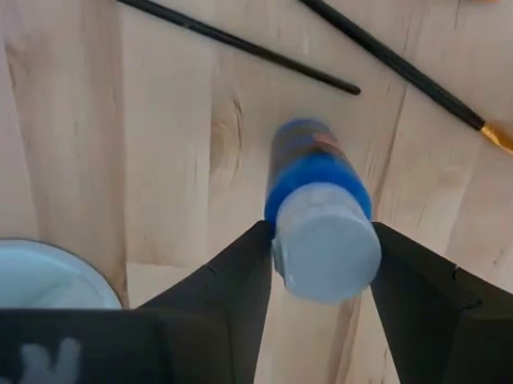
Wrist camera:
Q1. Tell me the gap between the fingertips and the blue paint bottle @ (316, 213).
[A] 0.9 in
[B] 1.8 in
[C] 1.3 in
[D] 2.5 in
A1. C

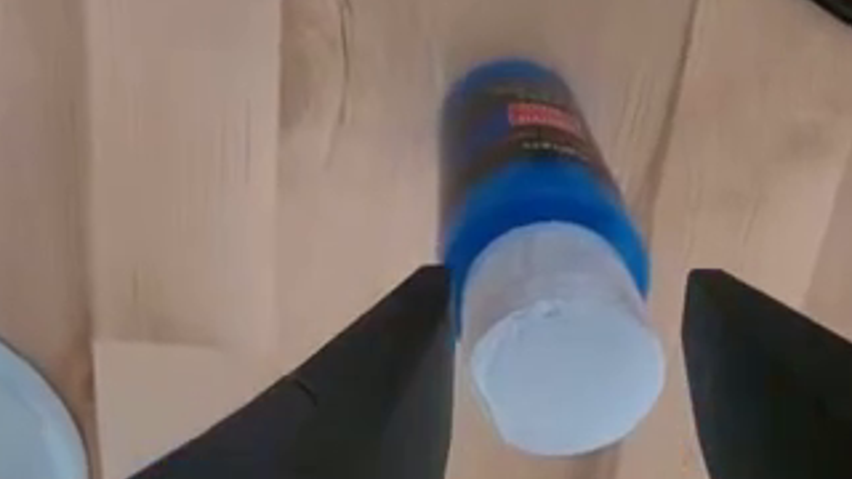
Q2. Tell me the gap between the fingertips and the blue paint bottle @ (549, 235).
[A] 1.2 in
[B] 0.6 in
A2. B

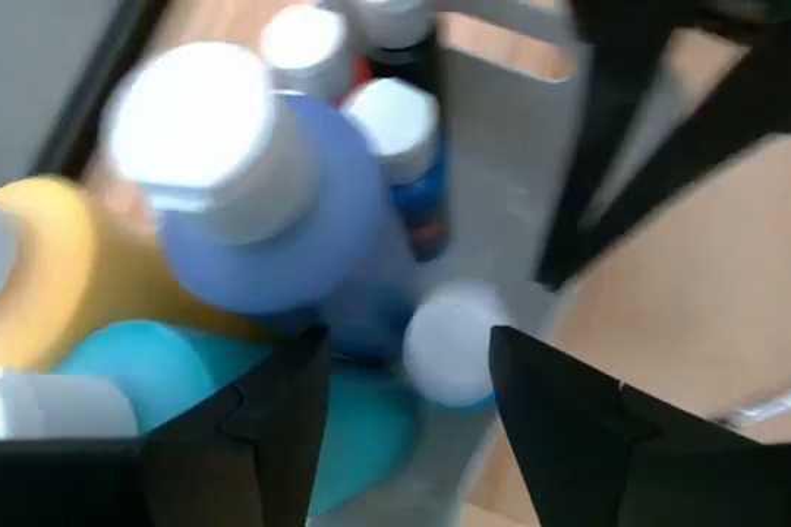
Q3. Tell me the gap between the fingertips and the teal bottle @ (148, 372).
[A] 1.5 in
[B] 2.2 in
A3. B

